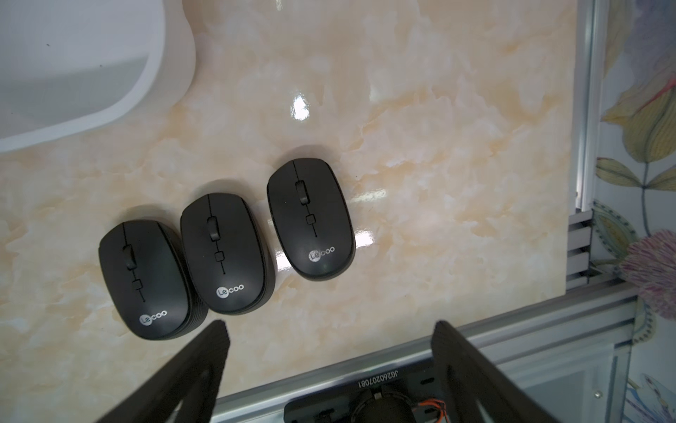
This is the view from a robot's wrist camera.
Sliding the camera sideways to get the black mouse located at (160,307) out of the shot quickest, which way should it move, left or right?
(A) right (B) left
A
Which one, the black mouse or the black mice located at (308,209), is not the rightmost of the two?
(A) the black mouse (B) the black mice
A
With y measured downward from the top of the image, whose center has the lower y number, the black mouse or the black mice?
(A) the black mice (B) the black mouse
A
